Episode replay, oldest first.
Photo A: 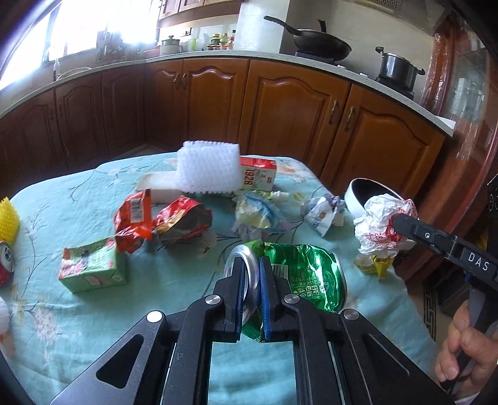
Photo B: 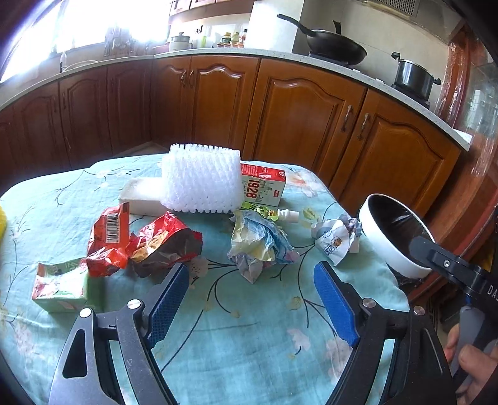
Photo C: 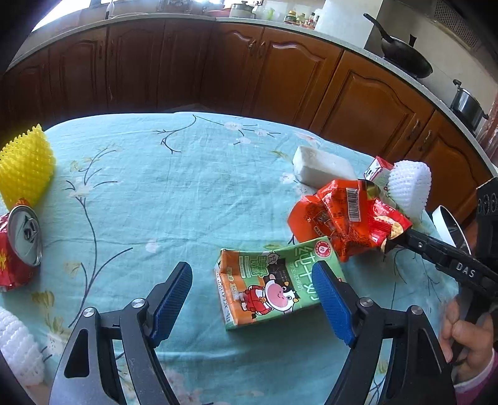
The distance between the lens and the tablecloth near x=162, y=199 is 0.18 m.
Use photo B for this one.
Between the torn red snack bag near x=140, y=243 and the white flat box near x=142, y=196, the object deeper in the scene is the white flat box.
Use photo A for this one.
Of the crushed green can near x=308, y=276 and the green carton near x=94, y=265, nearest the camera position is the crushed green can.
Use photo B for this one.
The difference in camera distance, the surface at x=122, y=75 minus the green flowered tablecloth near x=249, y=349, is 0.65 m.
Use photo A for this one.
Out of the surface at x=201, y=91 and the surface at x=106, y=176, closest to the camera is the surface at x=106, y=176.
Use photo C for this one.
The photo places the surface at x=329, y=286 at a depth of 0.09 m.
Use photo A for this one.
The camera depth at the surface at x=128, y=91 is 0.96 m.
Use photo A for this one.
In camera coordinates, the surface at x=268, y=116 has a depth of 0.86 m.
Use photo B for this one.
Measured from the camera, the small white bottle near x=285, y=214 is 0.27 m away.
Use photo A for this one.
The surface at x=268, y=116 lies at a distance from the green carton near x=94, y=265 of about 0.92 m.
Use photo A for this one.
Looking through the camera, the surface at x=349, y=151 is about 0.75 m away.
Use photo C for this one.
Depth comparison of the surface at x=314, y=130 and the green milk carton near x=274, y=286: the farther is the surface at x=314, y=130.
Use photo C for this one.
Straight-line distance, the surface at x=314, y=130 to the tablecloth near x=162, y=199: 0.89 m.
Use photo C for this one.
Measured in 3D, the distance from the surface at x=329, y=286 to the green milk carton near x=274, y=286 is 0.04 m.
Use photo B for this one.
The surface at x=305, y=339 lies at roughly 0.16 m from the camera.
